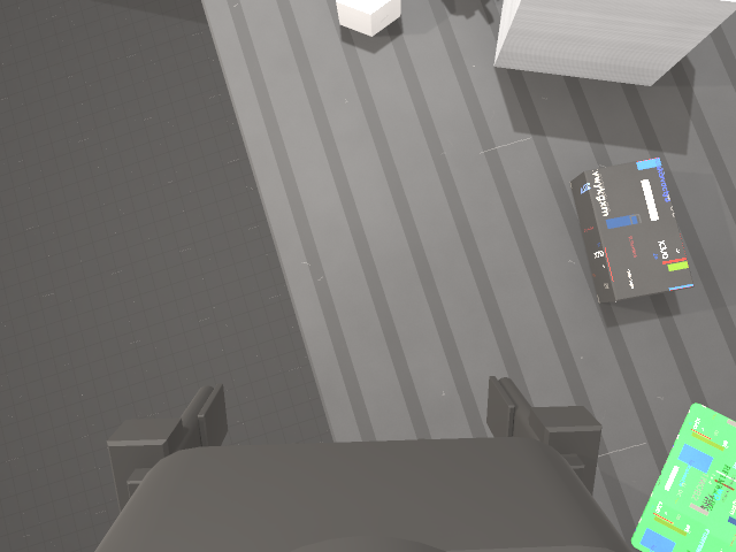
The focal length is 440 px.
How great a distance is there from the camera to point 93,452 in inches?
43.96

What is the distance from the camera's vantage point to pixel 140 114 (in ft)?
3.941

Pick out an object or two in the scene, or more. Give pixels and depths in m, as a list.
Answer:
- box (630,231): 0.234 m
- card (694,490): 0.238 m

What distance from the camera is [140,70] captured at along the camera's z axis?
47.79 inches

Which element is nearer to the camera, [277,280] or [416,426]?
[416,426]

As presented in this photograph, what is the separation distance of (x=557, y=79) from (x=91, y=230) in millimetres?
1253

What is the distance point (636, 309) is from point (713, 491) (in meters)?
0.105

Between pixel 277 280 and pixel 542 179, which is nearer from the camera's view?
pixel 542 179

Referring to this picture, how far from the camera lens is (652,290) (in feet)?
0.755

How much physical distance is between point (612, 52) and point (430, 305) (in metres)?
0.171

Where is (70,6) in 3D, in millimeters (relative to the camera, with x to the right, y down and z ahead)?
(-849, -770, 1244)

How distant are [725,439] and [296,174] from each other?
0.939 feet

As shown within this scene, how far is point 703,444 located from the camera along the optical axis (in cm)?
24.0

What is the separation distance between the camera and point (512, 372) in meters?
0.250

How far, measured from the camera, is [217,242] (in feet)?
3.788

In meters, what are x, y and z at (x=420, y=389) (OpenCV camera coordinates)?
(0.030, 0.065, 0.251)

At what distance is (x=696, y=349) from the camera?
24.6cm
